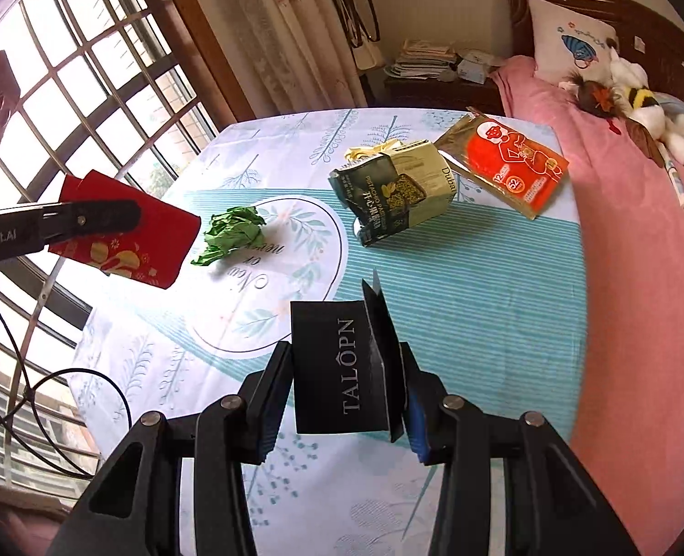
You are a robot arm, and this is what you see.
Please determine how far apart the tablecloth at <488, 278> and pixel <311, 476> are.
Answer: approximately 213 mm
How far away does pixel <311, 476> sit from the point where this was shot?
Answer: approximately 172 mm
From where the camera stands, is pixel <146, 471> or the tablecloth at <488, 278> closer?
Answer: pixel <146, 471>
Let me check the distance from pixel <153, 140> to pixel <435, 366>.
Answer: approximately 893 mm
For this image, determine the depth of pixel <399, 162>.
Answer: approximately 217 mm
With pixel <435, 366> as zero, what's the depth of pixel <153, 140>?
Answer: approximately 429 mm
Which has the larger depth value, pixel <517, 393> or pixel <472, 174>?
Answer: pixel <472, 174>
